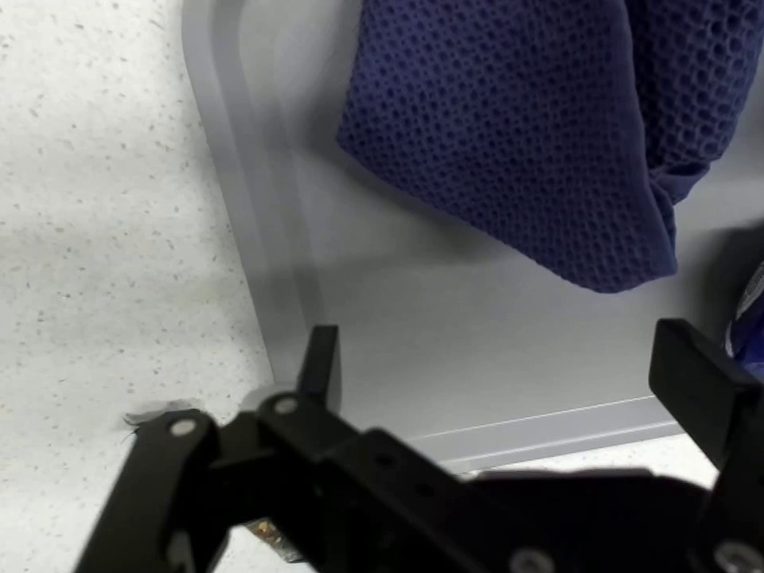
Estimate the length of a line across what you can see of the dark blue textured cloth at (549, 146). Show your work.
Actual size ≈ 14.0 cm
Opposite edges: (341, 146), (727, 146)
Apparent size = 727 − 341 = 386 px
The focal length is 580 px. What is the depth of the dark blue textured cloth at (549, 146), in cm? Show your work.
Depth = focal length × actual size / apparent size = 580 × 14.0 / 386 = 21.0 cm
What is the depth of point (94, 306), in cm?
29.7
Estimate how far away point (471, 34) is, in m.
0.21
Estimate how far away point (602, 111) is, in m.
0.20
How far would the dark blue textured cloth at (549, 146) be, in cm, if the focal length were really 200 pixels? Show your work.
Depth = focal length × actual size / apparent size = 200 × 14.0 / 386 = 7.3 cm
